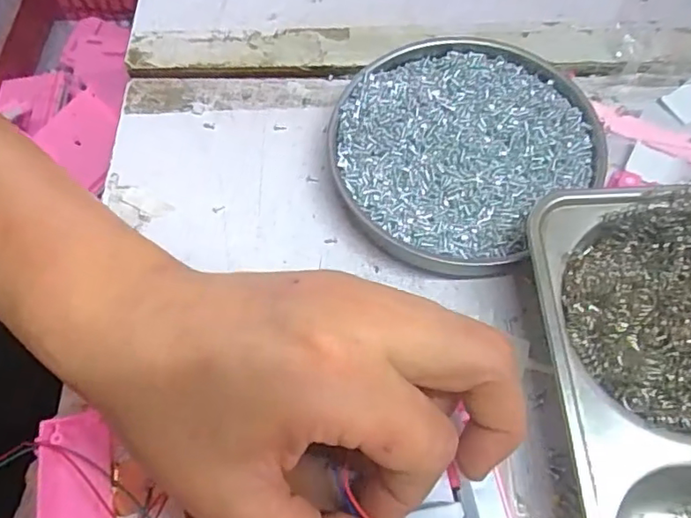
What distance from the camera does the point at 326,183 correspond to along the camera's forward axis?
0.318 metres

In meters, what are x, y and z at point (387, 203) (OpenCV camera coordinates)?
(0.021, -0.028, 0.289)

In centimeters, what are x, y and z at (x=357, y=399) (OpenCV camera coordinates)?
(0.3, 3.8, 15.5)

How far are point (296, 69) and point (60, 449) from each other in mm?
236

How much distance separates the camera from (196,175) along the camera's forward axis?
31.9 cm

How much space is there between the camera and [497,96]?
1.022 feet

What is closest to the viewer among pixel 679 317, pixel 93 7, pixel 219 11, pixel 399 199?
pixel 679 317

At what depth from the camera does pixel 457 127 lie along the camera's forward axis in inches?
12.07

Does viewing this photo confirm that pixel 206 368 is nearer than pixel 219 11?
Yes

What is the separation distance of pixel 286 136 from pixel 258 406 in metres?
0.209

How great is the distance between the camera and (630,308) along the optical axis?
0.781 ft

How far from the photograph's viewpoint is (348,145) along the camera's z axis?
30.2cm

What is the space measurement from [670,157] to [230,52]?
0.839 feet

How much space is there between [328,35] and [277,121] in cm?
6.4

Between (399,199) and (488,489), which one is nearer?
(488,489)

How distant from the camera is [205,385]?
6.26 inches

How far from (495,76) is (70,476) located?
277 millimetres

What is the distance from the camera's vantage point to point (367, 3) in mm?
373

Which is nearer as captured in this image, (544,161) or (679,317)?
(679,317)

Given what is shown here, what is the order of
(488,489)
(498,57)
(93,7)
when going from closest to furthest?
(488,489), (498,57), (93,7)

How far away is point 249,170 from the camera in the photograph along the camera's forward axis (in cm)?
32.1

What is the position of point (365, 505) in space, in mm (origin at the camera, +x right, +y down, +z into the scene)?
(6, 77, 183)
